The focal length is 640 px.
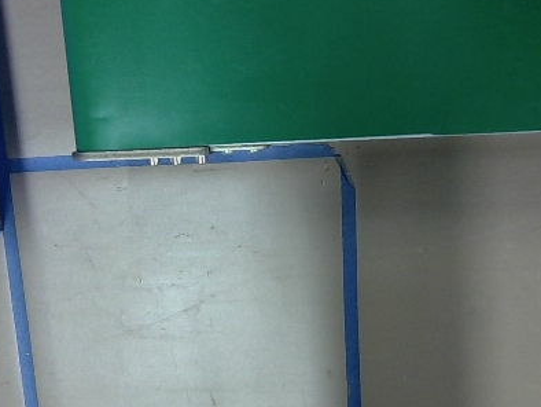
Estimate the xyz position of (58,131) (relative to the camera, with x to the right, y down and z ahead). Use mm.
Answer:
(-145, -49, 445)

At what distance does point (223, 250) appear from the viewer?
453 mm

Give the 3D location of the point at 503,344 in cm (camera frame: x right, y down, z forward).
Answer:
(16.9, 10.2, 45.4)

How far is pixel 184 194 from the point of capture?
0.448 m

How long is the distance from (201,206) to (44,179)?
0.110m

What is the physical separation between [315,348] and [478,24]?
245 millimetres

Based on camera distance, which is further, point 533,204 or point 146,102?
point 533,204

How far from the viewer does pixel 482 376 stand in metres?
0.459

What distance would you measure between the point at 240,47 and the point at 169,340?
22.0 centimetres

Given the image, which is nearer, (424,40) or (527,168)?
(424,40)

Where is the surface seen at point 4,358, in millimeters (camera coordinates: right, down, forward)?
(-196, 114, 471)

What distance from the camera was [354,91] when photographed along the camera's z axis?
14.30 inches

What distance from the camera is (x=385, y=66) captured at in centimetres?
36.1

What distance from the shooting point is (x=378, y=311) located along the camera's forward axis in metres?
0.455

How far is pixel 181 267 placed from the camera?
45.6cm

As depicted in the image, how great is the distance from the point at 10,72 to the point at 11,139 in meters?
0.045

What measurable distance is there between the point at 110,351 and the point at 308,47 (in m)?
0.262

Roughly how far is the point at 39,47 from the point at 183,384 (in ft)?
0.841

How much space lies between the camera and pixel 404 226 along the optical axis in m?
0.445

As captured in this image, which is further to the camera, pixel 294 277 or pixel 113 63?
pixel 294 277

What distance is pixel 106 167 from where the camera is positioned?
17.61 inches
